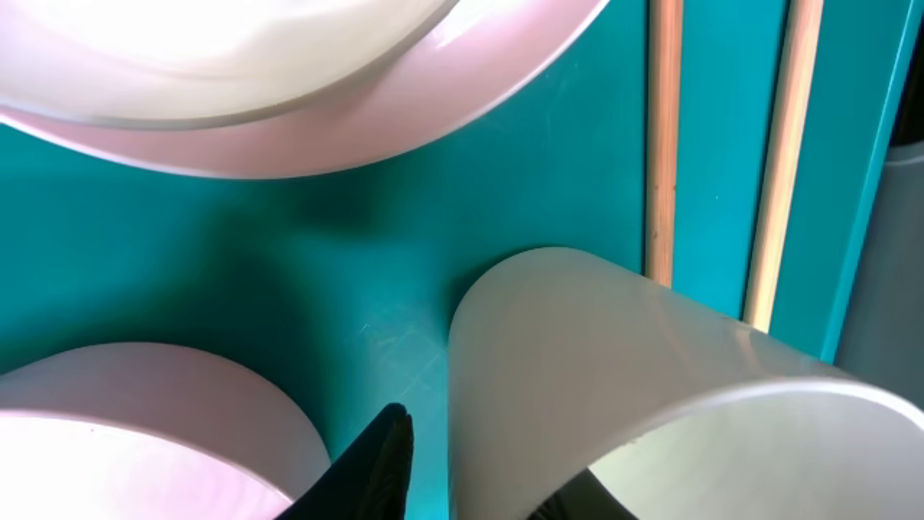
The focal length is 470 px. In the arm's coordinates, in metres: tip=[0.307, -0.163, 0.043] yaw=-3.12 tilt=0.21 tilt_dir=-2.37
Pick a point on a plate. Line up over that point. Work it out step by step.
Plate: at (498, 38)
Where the gripper would land: (436, 325)
Gap right in the image ~ 0.012 m
Gap up in the image ~ 0.076 m
Image right, in the arm's axes = (cos(yaw), sin(yaw)) = (cos(-3.12), sin(-3.12)) = (-1.000, -0.022)
Image up, in the arm's axes = (-sin(yaw), cos(yaw)) = (0.022, -1.000)
Move = gap right * image right + gap up * image up = 0.012 * (-1.000, -0.022) + 0.076 * (0.022, -1.000) = (-0.010, -0.076) m
Target = tip + move = (0.307, -0.163) + (-0.010, -0.076) = (0.297, -0.239) m
Length of the move = sqrt((-0.010)**2 + (-0.076)**2) = 0.077 m
Lined up before moving (within 0.02 m)? 0.077 >= 0.02, so no
